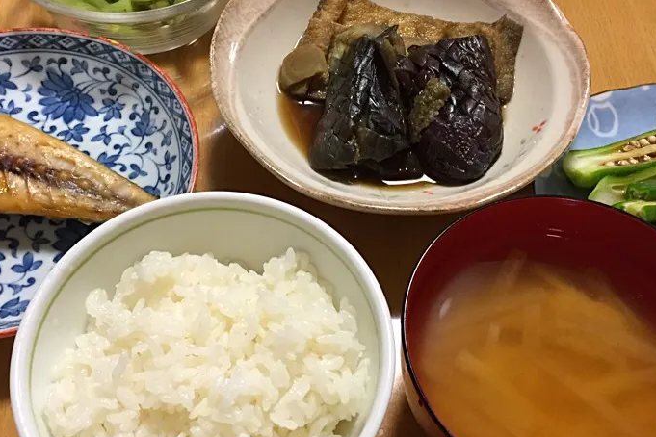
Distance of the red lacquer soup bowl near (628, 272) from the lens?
32.5 cm
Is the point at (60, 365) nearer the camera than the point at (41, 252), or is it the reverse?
the point at (60, 365)
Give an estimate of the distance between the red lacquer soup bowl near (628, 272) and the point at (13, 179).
24.9 cm
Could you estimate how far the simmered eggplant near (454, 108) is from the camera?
40.5 cm
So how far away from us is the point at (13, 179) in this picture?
38.1 cm
